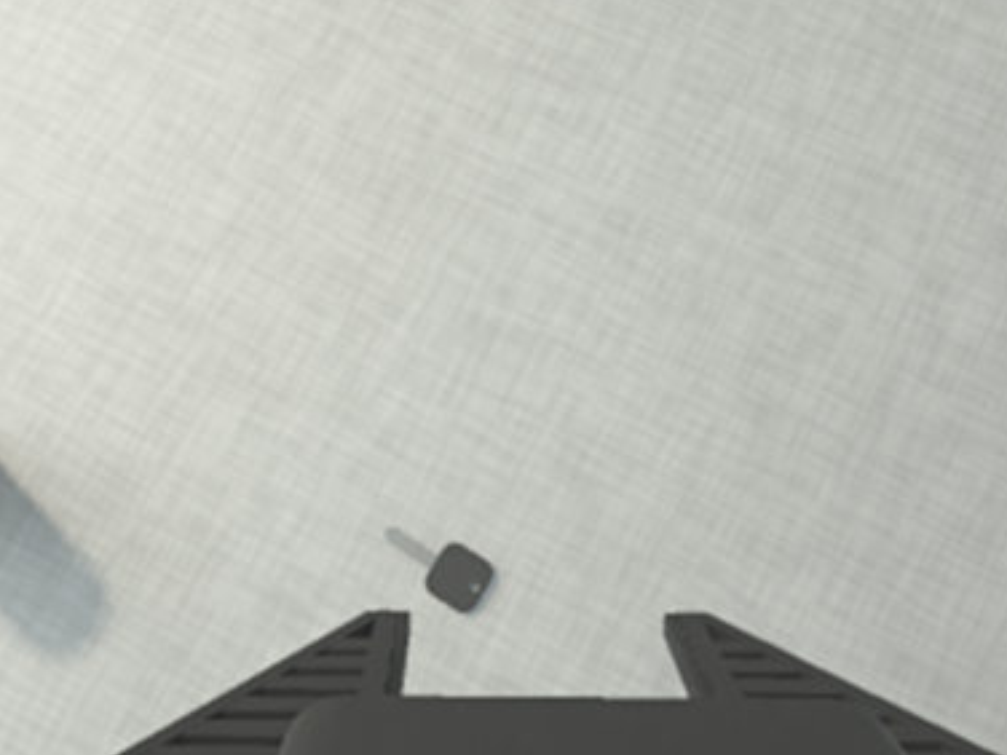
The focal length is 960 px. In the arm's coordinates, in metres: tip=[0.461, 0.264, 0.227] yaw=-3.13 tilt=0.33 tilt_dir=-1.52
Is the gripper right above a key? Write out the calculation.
Key: pixel (448, 571)
Where the gripper would land: (505, 542)
Offset right in the picture ~ -0.023 m
Offset up in the picture ~ -0.012 m
Picture right, in the arm's axes = (cos(yaw), sin(yaw)) = (cos(-3.13), sin(-3.13)) = (-1.000, -0.012)
Picture up, in the arm's axes = (-sin(yaw), cos(yaw)) = (0.012, -1.000)
Move = offset right * picture right + offset up * picture up = -0.023 * (-1.000, -0.012) + (-0.012) * (0.012, -1.000) = (0.023, 0.012) m
Goal = tip + move = (0.461, 0.264) + (0.023, 0.012) = (0.484, 0.276) m
Distance to move = sqrt(0.023**2 + 0.012**2) = 0.026 m
Lined up (within 0.02 m)? 0.026 >= 0.02, so no
